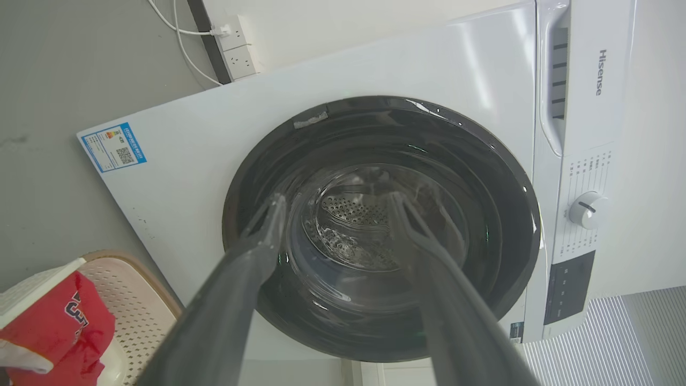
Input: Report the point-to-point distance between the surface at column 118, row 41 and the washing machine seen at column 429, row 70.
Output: Approx. 71.9 cm
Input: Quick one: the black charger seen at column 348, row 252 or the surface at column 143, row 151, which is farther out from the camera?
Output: Not in frame
